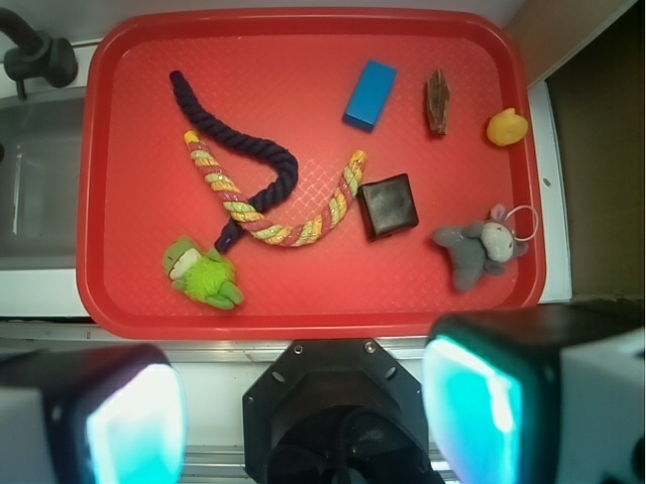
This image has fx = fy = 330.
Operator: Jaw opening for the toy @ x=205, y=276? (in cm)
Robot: 4.2 centimeters.
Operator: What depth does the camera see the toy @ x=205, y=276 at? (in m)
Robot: 0.253 meters.
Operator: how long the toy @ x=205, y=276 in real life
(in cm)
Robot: 6.5 centimeters.
